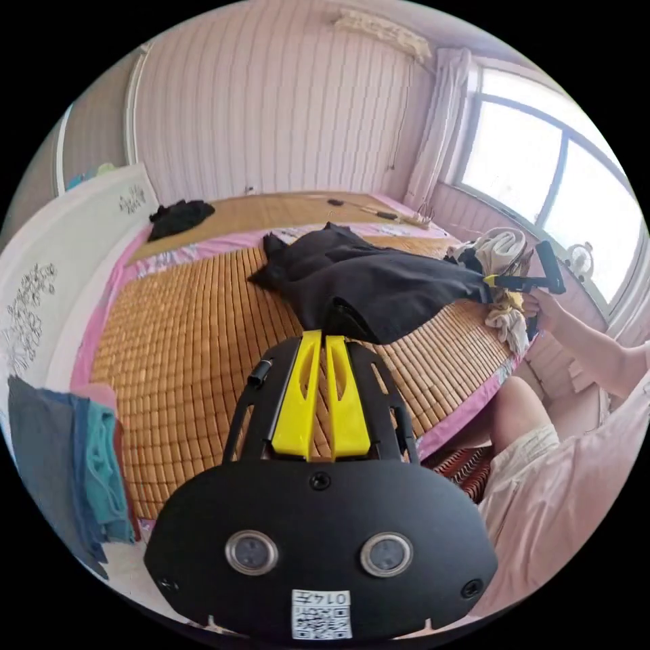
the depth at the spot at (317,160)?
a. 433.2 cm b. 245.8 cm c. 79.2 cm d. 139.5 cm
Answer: d.
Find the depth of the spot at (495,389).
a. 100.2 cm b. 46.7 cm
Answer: b.
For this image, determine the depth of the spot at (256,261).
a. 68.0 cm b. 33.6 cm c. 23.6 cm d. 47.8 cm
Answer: a.
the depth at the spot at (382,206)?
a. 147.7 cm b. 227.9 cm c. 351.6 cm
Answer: a.
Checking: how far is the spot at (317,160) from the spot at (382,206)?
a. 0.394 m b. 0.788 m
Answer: b.
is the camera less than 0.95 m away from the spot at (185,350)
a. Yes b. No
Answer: a.
